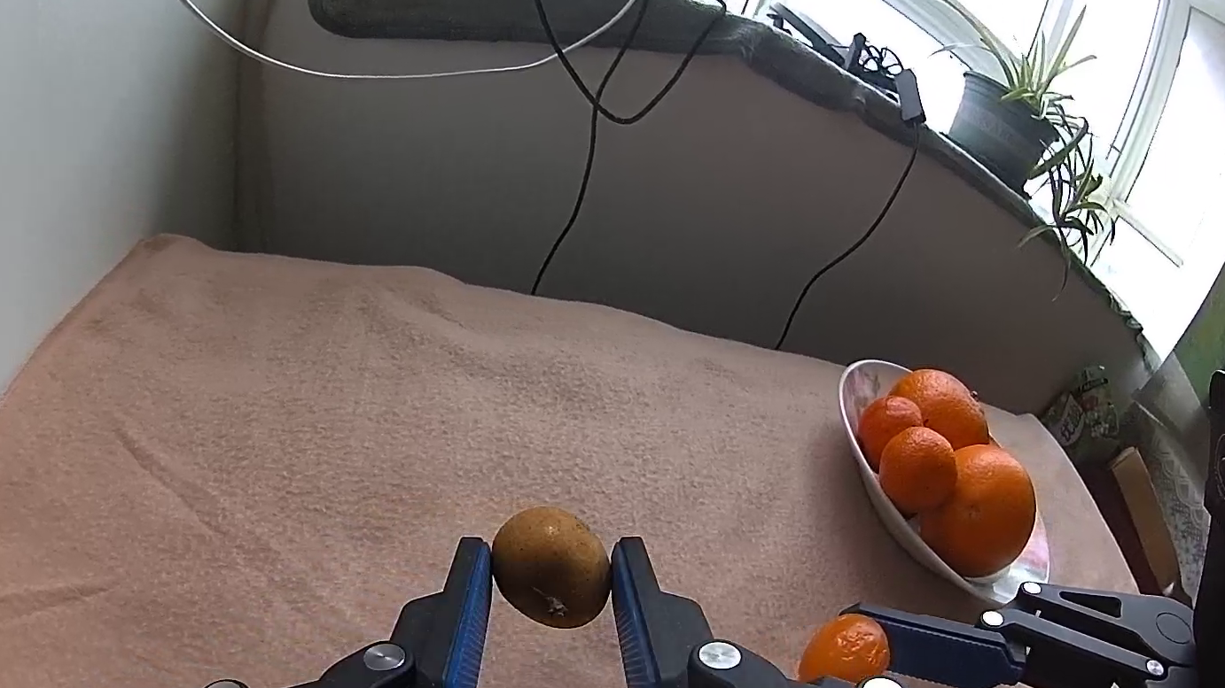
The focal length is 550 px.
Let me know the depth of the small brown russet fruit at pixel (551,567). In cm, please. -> About 11.3cm from the camera.
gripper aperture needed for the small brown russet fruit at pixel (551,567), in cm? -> The small brown russet fruit at pixel (551,567): about 3.0cm.
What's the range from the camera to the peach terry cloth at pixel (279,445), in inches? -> Depth: 7.1in.
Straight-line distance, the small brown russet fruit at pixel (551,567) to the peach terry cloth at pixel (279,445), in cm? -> Around 12.3cm, point to point.
